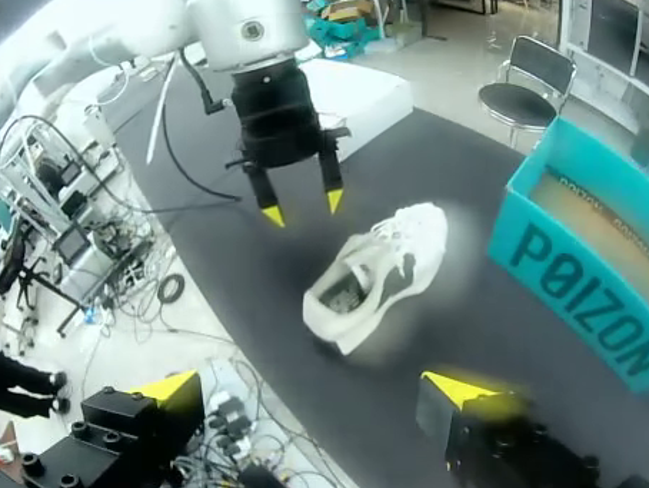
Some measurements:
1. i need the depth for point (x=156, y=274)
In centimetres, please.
166.9 cm
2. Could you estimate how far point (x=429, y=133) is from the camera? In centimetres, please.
66.9 cm
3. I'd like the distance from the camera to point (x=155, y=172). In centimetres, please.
88.6 cm
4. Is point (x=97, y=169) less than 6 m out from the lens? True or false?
true
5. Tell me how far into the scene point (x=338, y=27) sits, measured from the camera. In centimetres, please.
263.4 cm
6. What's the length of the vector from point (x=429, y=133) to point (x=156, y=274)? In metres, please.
1.696 m
